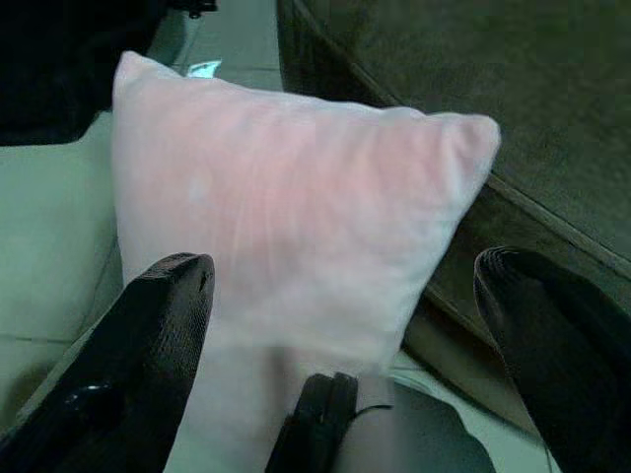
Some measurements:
What is the depth separation between the pink pillow near x=297, y=207 and the spot at x=379, y=63, the farther of the two?
[A] 3 centimeters
[B] 6 centimeters
-> A
What is the depth separation between the spot at x=554, y=376 and the spot at x=385, y=61, the farther of the two?
[A] 5 centimeters
[B] 3 centimeters
[C] 8 centimeters
[D] 15 centimeters
-> D
What's the z-distance of the spot at x=240, y=161 from the camera?
[A] 8 centimeters
[B] 13 centimeters
[C] 21 centimeters
-> C
How far away does the spot at x=301, y=296 sit from the point where this was shot?
[A] 10 centimeters
[B] 22 centimeters
-> B
How far does the spot at x=421, y=237 sit from the pink pillow near x=297, y=207?
[A] 4 centimeters
[B] 17 centimeters
[C] 6 centimeters
[D] 10 centimeters
-> C
